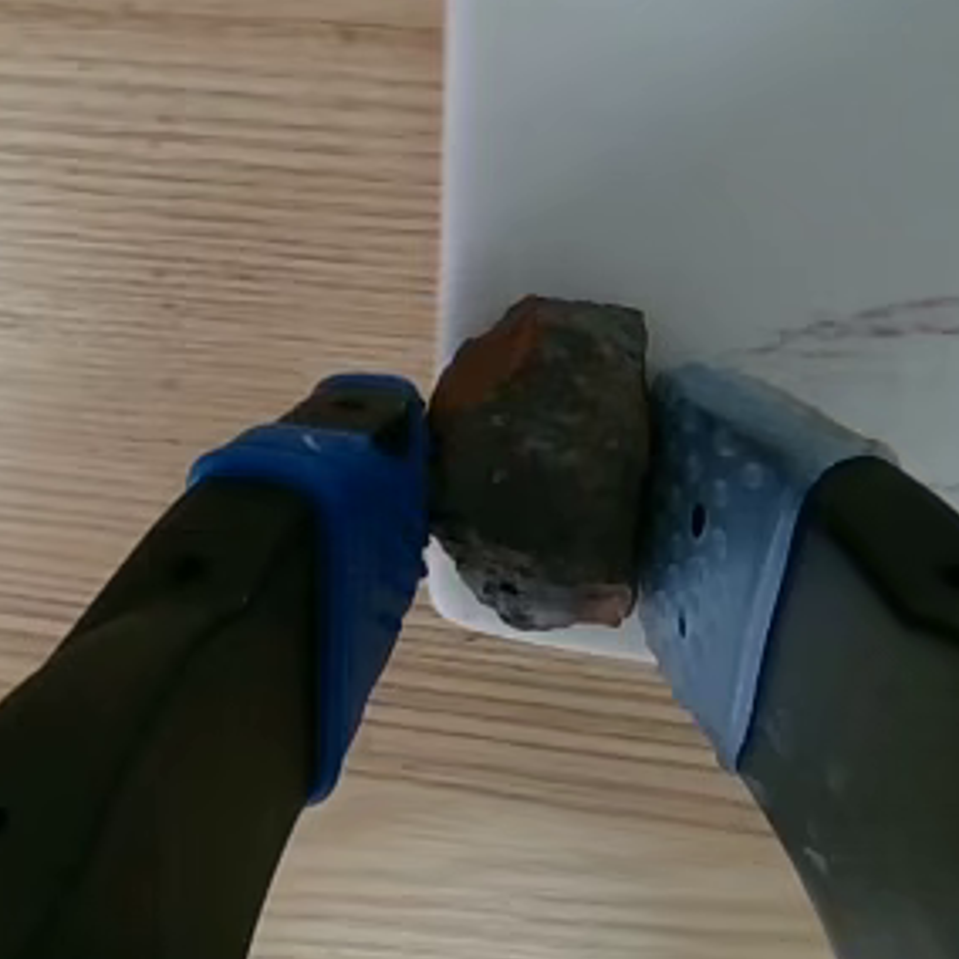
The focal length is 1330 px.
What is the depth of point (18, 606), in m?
0.15
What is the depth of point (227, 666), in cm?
9.6
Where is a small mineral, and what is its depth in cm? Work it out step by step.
Position in the image: (538, 440)
Edges: (430, 464), (650, 464)
Apparent size = 650 - 430 = 220 px
Real size ≈ 2.1 cm
Depth = focal length · real size / apparent size = 1330 · 2.1 / 220 = 12.7 cm
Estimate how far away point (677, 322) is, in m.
0.11
